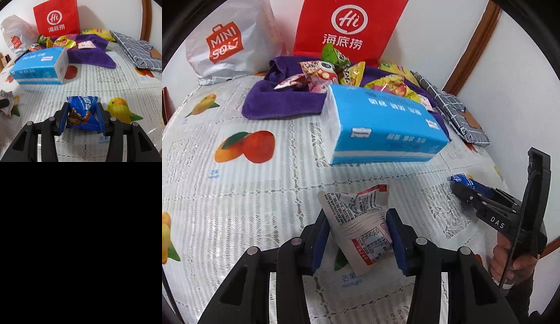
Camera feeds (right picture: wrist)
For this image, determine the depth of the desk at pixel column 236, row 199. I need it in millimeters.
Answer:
108mm.
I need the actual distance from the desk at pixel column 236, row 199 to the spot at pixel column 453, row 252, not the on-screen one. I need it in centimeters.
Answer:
18cm.
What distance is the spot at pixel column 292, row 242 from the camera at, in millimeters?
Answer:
72mm.
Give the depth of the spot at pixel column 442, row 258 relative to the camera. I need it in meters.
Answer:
0.07m.
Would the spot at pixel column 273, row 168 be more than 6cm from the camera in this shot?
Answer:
Yes.
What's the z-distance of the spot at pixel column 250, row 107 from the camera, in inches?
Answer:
6in.
